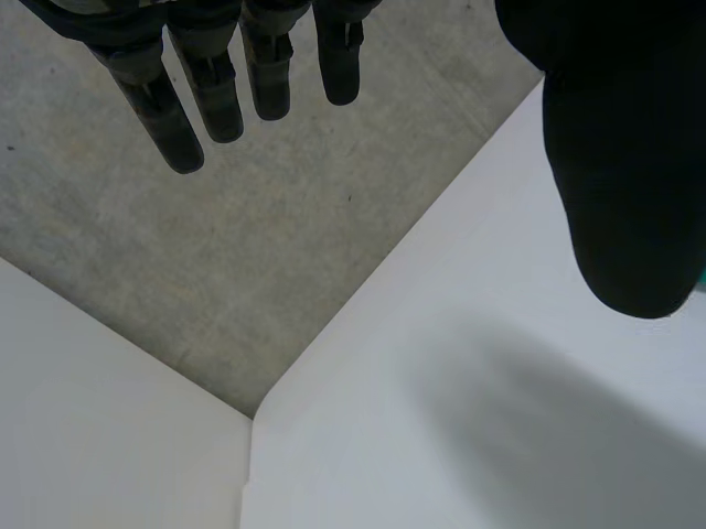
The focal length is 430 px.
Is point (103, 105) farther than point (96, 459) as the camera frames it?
Yes

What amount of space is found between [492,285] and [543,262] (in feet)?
0.17

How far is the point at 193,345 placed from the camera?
637mm

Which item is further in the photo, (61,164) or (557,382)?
(61,164)

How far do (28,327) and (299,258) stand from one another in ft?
1.10

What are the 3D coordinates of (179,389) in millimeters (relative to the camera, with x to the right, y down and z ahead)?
(-242, 169, 598)

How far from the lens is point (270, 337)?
657mm

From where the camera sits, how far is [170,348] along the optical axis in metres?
0.63

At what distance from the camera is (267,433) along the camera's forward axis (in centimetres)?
56.7

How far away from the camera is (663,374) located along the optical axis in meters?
0.22

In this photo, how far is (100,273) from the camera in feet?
1.94

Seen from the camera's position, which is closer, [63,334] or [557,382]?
[557,382]

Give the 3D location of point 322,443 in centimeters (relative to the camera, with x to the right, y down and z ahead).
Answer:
(-3.1, 17.5, 43.1)

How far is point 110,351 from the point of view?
0.55 meters

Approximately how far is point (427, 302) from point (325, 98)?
1.055 feet

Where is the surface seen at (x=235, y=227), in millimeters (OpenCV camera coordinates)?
(-167, -57, 610)

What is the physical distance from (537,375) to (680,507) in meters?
0.11

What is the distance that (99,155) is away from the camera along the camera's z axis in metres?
0.56

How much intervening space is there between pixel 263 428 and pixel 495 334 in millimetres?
386

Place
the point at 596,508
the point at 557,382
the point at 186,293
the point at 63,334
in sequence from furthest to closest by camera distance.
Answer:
the point at 186,293
the point at 63,334
the point at 557,382
the point at 596,508

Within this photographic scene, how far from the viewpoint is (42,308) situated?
0.53 m

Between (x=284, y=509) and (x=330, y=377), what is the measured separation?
15.8 centimetres

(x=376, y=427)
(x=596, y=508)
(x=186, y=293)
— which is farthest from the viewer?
(x=186, y=293)
